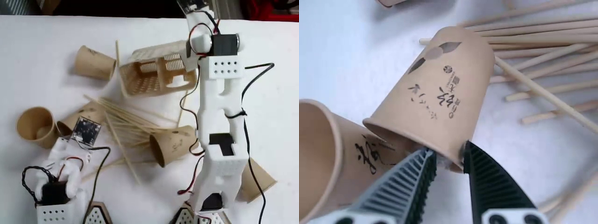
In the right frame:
> How far away does the paper cup near [449, 93] sit from the point where this was shot? Use mm.
The depth is 125 millimeters.
> distance from camera to pixel [472, 108]? Use mm.
Pixel [472, 108] sits about 134 millimeters away.
> Need depth of pixel [556, 133] from the camera. Use mm.
Maybe 146 millimeters.
